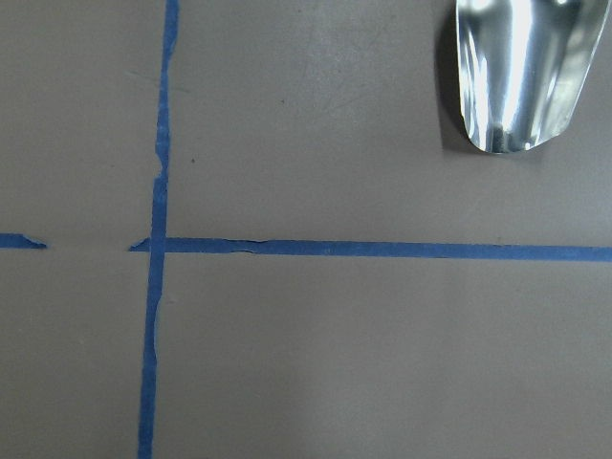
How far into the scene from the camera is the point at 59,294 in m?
0.296

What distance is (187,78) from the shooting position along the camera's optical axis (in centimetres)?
30.9

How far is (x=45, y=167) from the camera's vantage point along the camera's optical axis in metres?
0.302

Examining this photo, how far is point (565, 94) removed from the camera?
0.977 ft

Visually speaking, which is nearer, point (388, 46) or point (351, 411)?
point (351, 411)

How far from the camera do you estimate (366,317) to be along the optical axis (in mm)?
298

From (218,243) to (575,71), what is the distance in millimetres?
268

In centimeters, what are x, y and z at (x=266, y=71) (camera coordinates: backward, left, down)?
(-31.0, 2.9, -11.0)

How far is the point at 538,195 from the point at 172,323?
266 mm

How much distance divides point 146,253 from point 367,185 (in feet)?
0.517

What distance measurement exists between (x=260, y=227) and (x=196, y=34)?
14.3cm

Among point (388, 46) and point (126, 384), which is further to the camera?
point (388, 46)

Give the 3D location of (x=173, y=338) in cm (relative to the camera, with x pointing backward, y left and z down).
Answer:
(-29.5, 8.9, 7.3)

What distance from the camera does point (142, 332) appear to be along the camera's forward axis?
29.5 centimetres

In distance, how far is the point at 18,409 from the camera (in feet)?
0.950

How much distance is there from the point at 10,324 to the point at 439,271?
0.953 feet

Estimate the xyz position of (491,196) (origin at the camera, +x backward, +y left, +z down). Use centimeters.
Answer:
(-30.6, -12.7, -2.2)

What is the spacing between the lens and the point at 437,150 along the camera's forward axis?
0.308 metres

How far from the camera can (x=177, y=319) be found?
0.971 ft

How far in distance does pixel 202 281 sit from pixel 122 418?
0.103 meters
